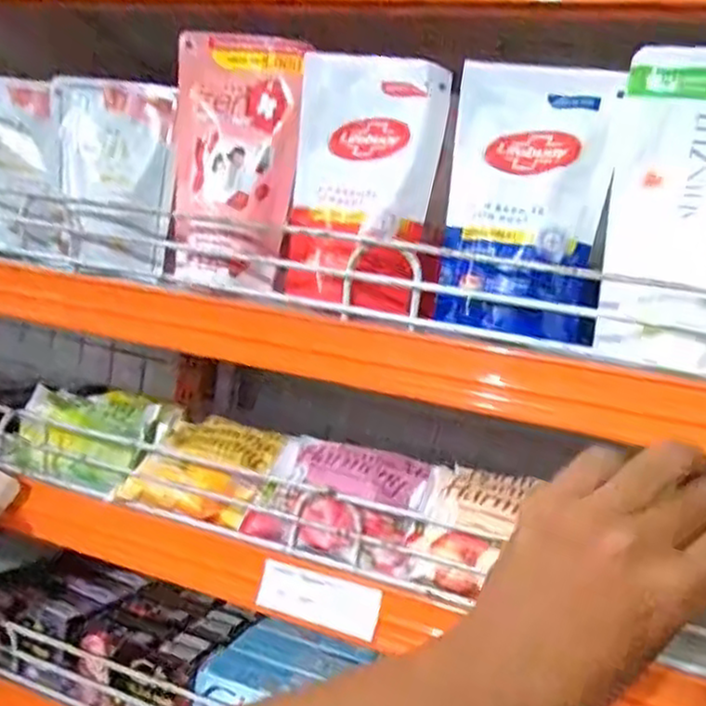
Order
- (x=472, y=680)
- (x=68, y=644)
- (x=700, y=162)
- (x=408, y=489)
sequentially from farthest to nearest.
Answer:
(x=68, y=644), (x=408, y=489), (x=700, y=162), (x=472, y=680)

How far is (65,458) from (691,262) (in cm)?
42.0

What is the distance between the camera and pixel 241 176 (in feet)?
1.449

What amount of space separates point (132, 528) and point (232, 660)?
131 mm

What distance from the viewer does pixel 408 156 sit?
42.0cm

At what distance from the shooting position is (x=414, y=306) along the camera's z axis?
0.402 meters

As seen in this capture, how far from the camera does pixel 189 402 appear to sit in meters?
0.862

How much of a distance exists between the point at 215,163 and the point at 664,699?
38.6 cm

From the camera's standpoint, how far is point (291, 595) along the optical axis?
0.439m

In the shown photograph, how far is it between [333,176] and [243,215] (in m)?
0.059

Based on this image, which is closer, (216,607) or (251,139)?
(251,139)

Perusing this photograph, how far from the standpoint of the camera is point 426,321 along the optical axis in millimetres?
408

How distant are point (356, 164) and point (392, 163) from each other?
22mm

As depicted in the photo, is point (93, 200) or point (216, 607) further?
point (216, 607)

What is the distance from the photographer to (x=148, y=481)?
0.473 meters

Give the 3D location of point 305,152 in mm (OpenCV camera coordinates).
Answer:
(-29, -120, 440)

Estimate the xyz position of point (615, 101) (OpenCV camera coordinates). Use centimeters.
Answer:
(13.7, -13.1, 38.3)

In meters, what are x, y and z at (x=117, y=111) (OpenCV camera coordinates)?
(-0.153, -0.156, 0.477)

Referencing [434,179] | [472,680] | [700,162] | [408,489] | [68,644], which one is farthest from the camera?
[68,644]

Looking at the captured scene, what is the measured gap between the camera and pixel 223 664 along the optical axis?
48.7 cm

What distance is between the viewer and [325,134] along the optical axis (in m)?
0.437

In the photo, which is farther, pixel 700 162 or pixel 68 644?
pixel 68 644

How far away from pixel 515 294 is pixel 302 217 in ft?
0.443
